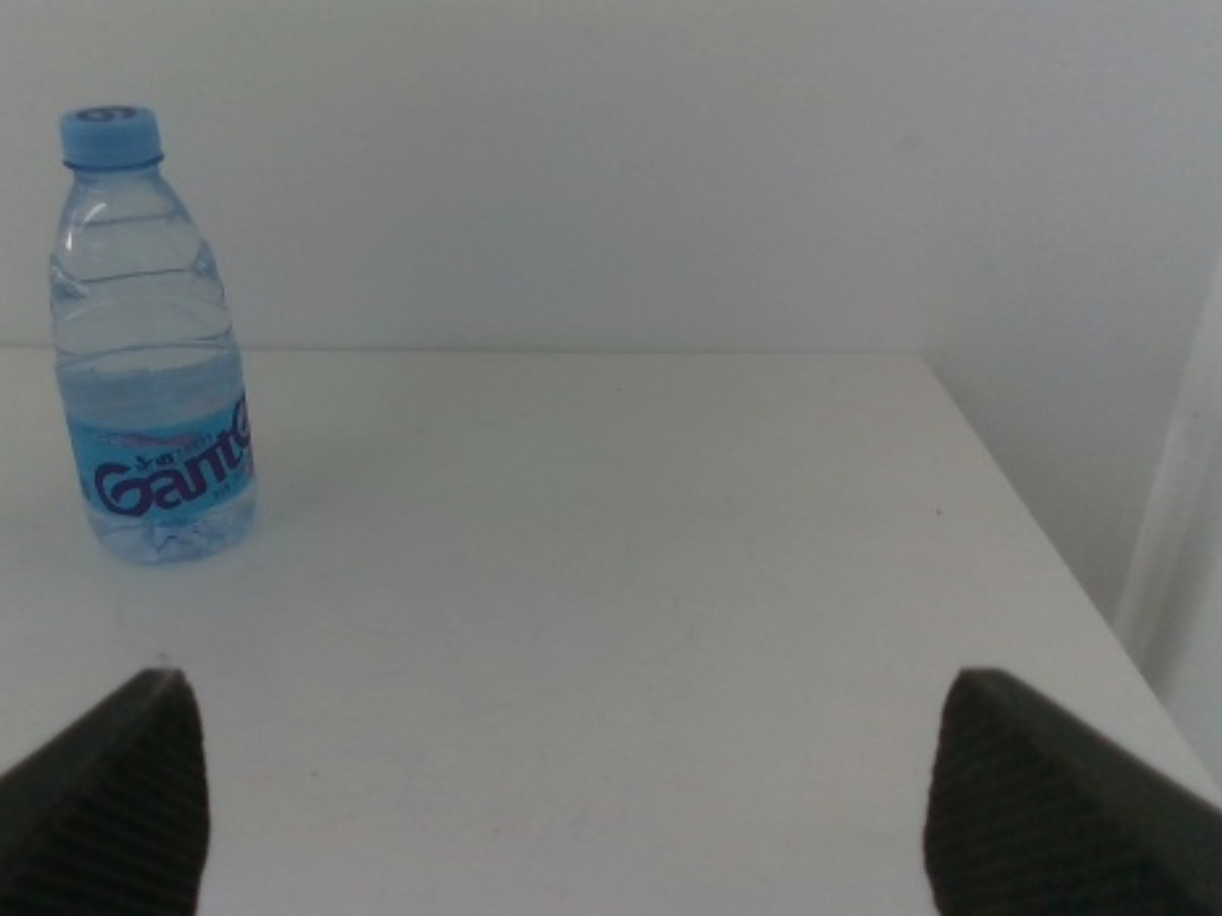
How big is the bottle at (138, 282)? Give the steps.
Real span ~ 16.6 cm
Edges: (118, 108), (172, 561)
Span in the image = sqrt((172 - 118)**2 + (561 - 108)**2) = 456 px
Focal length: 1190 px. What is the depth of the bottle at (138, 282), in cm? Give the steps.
Distance from the camera = focal length * real span / span in the image = 1190 * 16.6 / 456 = 43.3 cm
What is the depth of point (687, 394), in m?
0.607
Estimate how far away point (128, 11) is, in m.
0.565
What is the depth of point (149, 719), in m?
0.103
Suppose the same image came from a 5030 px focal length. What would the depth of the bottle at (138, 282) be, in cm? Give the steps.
Distance from the camera = focal length * real span / span in the image = 5030 * 16.6 / 456 = 183.1 cm
